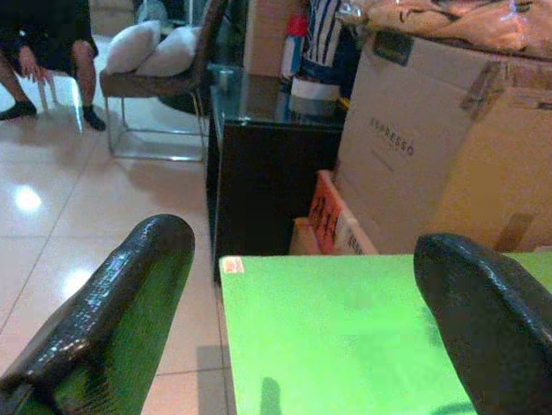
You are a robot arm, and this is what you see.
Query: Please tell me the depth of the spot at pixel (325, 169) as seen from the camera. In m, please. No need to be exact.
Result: Somewhere near 0.87m.
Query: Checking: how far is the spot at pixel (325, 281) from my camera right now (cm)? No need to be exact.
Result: About 41cm from the camera.
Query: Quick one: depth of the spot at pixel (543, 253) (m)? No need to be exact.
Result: It's roughly 0.55m from the lens.
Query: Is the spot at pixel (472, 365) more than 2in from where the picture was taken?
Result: Yes
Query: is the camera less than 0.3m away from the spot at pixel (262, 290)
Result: No
